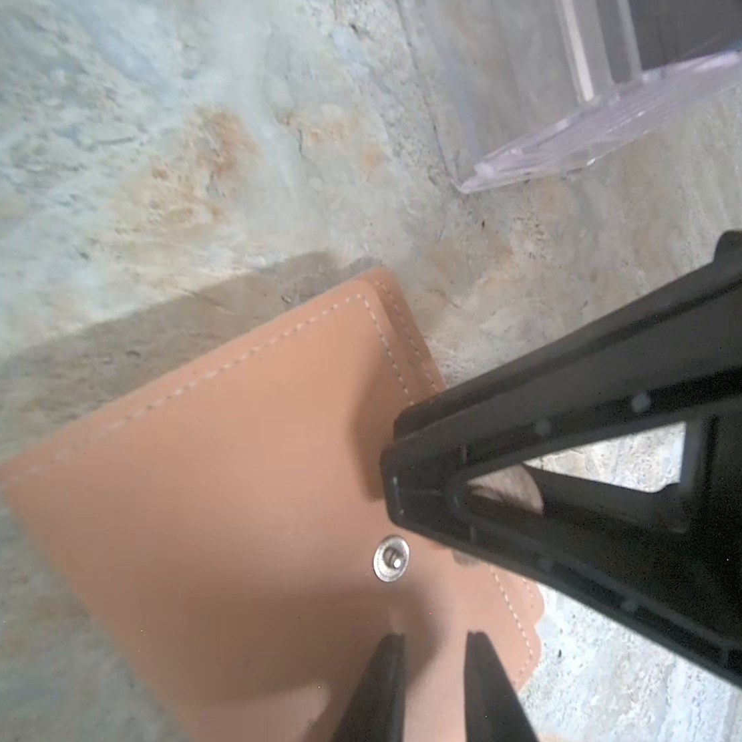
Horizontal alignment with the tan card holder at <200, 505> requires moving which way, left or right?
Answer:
Left.
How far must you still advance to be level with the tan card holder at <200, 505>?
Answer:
Approximately 0.9 centimetres.
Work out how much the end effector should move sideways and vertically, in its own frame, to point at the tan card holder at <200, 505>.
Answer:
Left 4.5 centimetres / up 3.0 centimetres.
